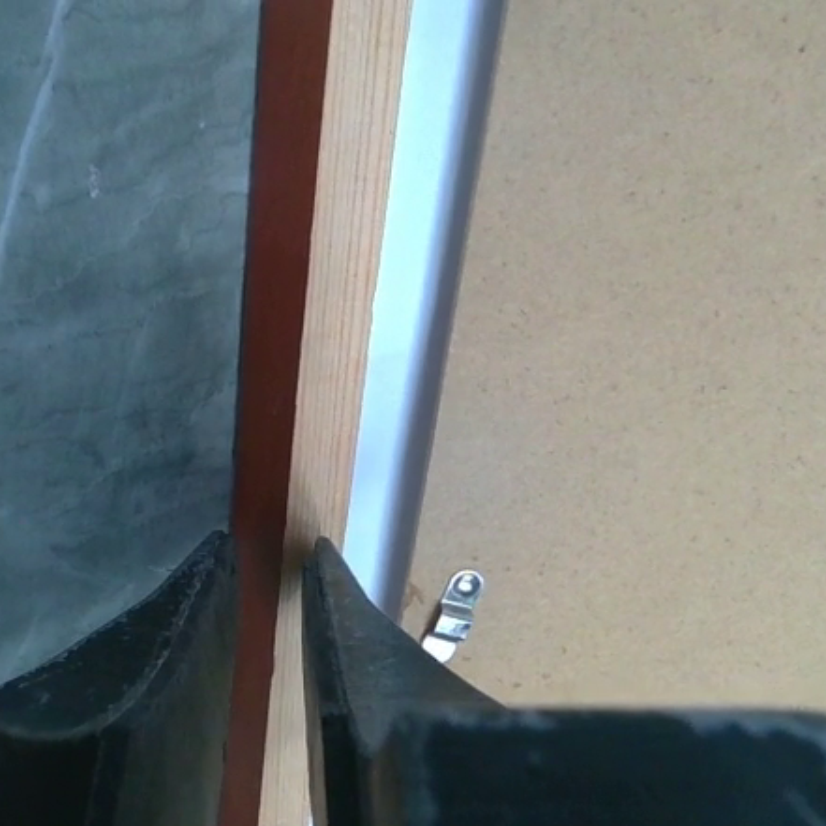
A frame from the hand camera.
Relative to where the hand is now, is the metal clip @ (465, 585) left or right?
Right.

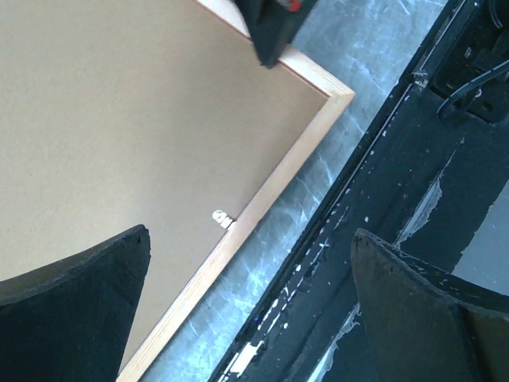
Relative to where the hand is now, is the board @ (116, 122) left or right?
Left.

